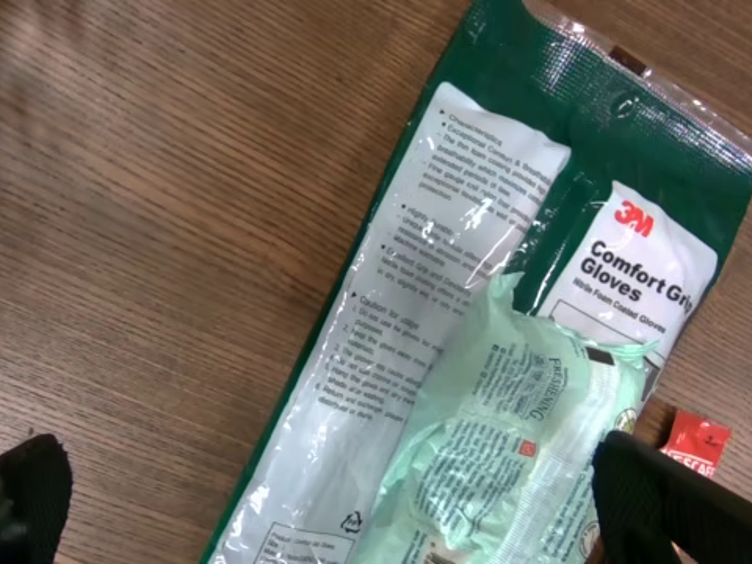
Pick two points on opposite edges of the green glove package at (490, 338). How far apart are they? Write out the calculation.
Actual size ~ 10.8 cm
Edge pixels: (344, 269), (638, 408)
Size in pixels = sqrt((638 - 344)**2 + (408 - 269)**2) = 325 px
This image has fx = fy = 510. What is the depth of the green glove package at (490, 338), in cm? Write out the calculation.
Distance = focal length * actual size / size in pixels = 510 * 10.8 / 325 = 16.9 cm
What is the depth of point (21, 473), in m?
0.08
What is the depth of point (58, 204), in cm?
16.7
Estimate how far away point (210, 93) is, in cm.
17.0
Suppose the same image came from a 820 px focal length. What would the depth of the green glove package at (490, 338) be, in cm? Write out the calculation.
Distance = focal length * actual size / size in pixels = 820 * 10.8 / 325 = 27.2 cm
